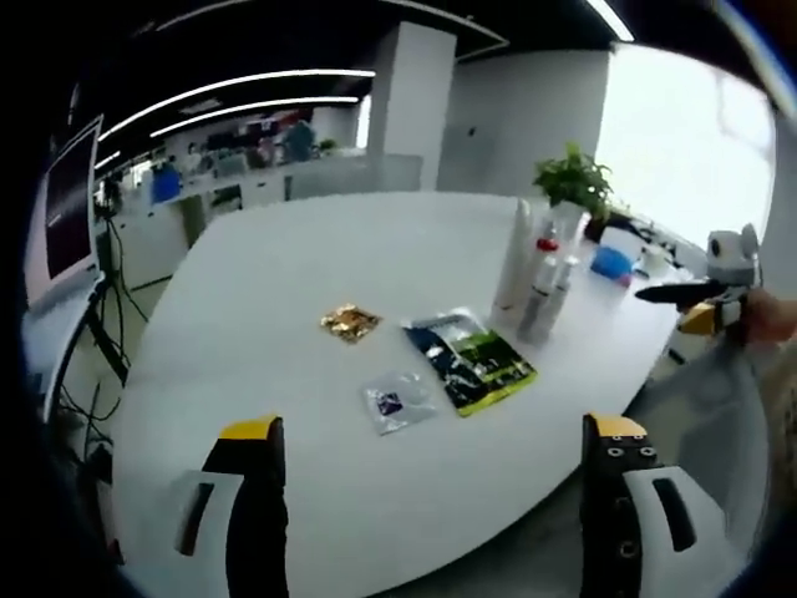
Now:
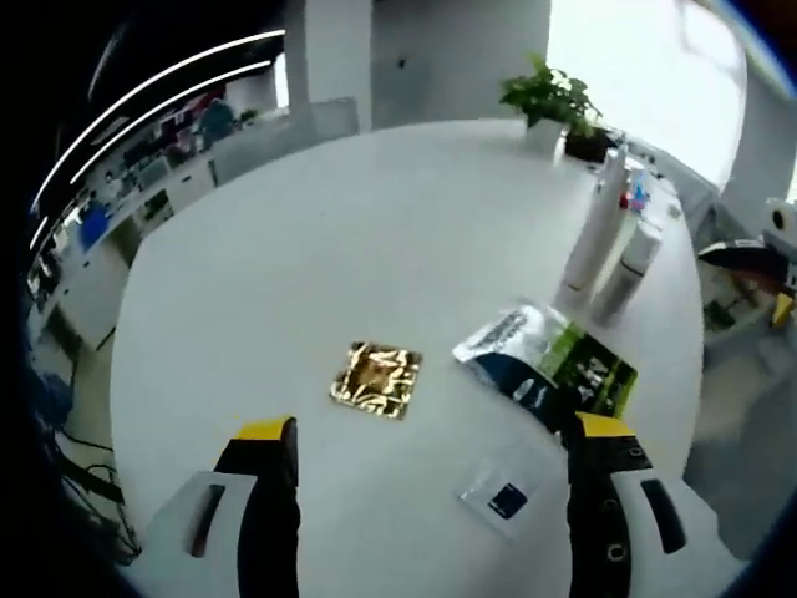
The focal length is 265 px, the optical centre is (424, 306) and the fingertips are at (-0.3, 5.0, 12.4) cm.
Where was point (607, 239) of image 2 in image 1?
[523, 270]
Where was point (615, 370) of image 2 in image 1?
[517, 366]
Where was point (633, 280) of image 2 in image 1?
[540, 300]
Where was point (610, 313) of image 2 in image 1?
[525, 329]
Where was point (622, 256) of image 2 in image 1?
[532, 281]
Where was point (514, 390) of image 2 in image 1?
[428, 350]
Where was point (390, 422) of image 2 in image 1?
[345, 343]
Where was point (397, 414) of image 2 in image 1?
[352, 341]
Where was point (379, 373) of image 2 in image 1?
[352, 320]
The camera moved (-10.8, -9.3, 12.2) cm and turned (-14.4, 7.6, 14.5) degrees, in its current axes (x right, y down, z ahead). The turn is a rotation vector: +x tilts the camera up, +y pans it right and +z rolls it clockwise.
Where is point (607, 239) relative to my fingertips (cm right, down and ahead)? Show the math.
Match in image 1: (523, 270)
Lens distortion: too large to triangulate
Depth by eye ≈ 19.3 cm
Right of the camera ≈ 16.6 cm
Down from the camera ≈ -6.1 cm
From the fingertips = (right, down, depth) − fingertips = (16.6, -6.1, 19.3) − (-0.3, 5.0, 12.4) = (16.9, -11.1, 6.9) cm
If I closed now, would that point be between the fingertips? no
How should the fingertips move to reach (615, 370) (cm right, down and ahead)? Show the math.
Match in image 1: (517, 366)
Lens distortion: too large to triangulate
Depth by eye ≈ 20.2 cm
Right of the camera ≈ 18.6 cm
Down from the camera ≈ 6.2 cm
From the fingertips = (right, down, depth) − fingertips = (18.6, 6.2, 20.2) − (-0.3, 5.0, 12.4) = (18.9, 1.2, 7.8) cm
If I closed now, would that point be between the fingertips? no
